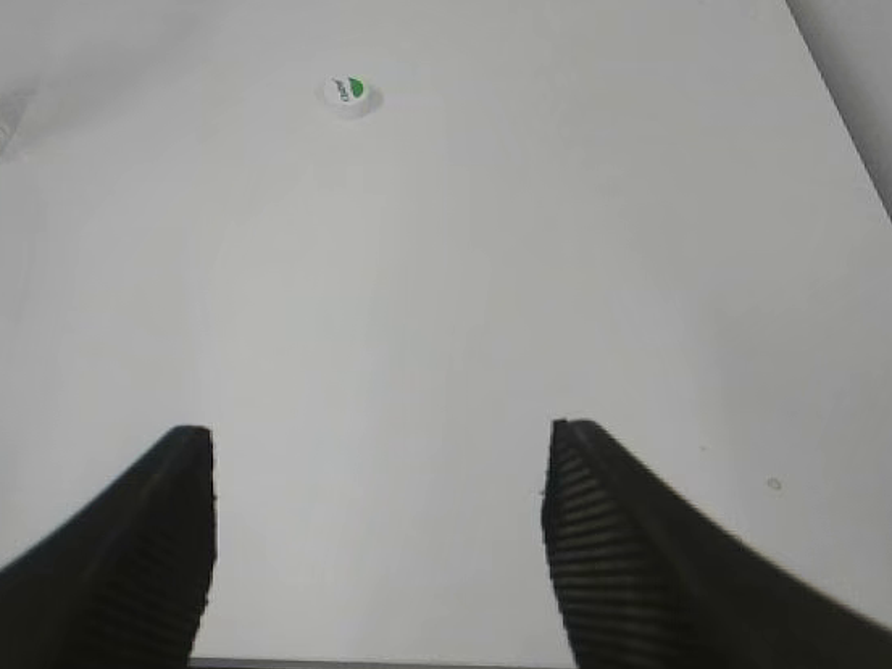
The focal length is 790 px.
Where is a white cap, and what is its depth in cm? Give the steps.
Position in the image: (347, 95)
Edges: (323, 97), (370, 97)
Span in pixels = 370 - 323 = 47 px
Actual span ≈ 3.2 cm
Distance = focal length × actual span / span in pixels = 790 × 3.2 / 47 = 53.8 cm
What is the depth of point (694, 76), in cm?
57.1
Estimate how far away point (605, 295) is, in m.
0.448
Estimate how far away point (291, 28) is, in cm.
59.3
